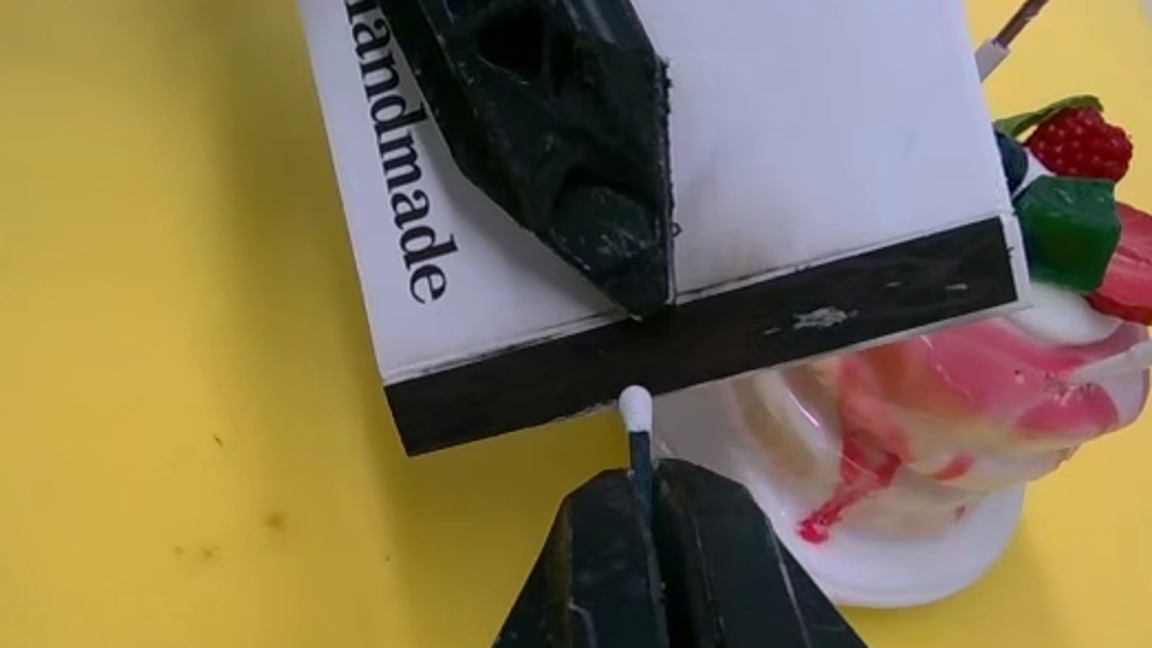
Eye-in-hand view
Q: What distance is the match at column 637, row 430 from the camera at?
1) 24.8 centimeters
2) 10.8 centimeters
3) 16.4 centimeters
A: 2) 10.8 centimeters
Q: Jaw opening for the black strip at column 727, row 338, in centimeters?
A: 1.0 centimeters
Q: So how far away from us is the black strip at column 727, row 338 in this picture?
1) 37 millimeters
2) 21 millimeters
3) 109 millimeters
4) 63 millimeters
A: 3) 109 millimeters
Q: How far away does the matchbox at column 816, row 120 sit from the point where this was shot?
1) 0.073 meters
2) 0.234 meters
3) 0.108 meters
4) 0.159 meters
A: 3) 0.108 meters
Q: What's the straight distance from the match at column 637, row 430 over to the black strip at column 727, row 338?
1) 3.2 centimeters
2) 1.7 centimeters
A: 2) 1.7 centimeters
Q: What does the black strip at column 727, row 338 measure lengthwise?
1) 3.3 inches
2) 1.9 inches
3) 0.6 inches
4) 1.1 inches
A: 1) 3.3 inches
